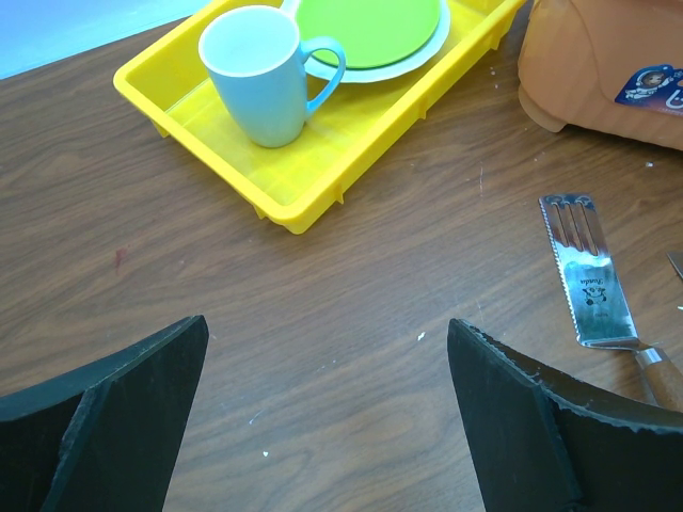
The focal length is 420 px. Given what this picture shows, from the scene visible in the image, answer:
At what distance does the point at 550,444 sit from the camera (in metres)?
0.075

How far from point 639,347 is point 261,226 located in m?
0.331

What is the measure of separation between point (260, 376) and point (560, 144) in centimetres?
35.2

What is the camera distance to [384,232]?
14.84 inches

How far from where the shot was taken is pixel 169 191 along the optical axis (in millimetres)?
409

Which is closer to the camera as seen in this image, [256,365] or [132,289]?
[256,365]

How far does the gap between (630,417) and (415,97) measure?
13.24 inches

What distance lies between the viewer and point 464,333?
12.8 centimetres

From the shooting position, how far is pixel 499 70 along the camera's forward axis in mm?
443

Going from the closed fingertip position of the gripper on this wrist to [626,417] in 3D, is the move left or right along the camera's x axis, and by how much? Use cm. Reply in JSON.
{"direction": "right", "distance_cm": 5.1}

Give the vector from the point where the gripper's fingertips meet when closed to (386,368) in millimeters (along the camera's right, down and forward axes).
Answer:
(39, 62, 182)

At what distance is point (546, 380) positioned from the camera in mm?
89

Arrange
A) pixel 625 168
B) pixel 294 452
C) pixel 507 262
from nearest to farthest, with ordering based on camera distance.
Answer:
pixel 294 452, pixel 507 262, pixel 625 168

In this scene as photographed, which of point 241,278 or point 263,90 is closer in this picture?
point 263,90

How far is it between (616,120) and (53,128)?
1.848 ft

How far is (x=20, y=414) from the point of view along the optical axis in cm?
6.8

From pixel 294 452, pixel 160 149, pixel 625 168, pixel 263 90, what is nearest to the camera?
pixel 294 452

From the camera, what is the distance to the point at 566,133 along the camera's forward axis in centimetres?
40.6

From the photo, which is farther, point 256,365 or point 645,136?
point 645,136

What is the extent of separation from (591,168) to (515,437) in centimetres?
37.8

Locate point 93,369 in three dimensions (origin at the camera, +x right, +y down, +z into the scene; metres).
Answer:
(-0.059, 0.025, 0.095)

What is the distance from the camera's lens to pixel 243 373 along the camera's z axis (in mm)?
335

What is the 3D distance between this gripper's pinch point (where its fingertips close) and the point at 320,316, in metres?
0.204

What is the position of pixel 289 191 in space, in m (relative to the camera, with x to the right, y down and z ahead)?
(-0.056, -0.065, 0.398)

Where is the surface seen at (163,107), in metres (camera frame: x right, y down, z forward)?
(-0.196, -0.162, 0.439)

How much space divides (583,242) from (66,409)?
15.23 inches

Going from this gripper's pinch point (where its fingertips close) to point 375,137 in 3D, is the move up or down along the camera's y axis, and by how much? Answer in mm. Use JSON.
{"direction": "up", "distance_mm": 126}
